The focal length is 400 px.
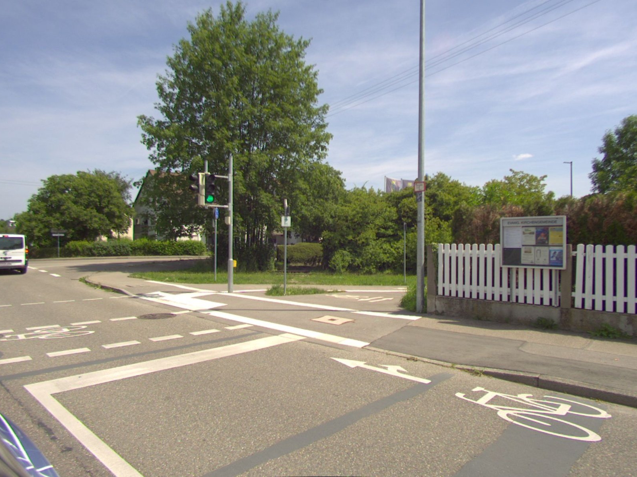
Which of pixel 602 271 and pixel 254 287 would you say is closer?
pixel 602 271

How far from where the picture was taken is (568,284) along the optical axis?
6.66 metres

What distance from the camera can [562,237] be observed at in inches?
251

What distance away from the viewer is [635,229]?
19.7ft

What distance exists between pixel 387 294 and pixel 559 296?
23.1ft

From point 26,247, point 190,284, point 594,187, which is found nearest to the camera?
point 190,284

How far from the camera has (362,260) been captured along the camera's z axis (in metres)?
22.3

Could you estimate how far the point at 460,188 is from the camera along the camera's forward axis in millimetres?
23514

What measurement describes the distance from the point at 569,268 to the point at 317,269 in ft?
63.4

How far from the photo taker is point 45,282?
56.2 ft

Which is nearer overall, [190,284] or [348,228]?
[190,284]

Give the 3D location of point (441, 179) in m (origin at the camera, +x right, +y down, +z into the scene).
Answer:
(8.07, -3.74, 25.81)

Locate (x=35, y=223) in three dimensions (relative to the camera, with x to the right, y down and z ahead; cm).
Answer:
(-2961, -155, 4226)

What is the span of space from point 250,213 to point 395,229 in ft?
27.9

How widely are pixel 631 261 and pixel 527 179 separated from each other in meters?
22.1

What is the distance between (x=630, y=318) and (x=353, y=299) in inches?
250

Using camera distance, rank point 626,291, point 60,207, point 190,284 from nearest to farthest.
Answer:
point 626,291
point 190,284
point 60,207

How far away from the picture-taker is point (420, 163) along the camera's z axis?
8327 mm

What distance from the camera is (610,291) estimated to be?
19.6 feet

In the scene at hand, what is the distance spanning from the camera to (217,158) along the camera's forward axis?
20.4m

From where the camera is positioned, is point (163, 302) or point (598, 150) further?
point (598, 150)

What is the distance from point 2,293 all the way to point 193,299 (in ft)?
22.9

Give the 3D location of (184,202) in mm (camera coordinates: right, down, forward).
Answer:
(-7321, -1934, 21945)
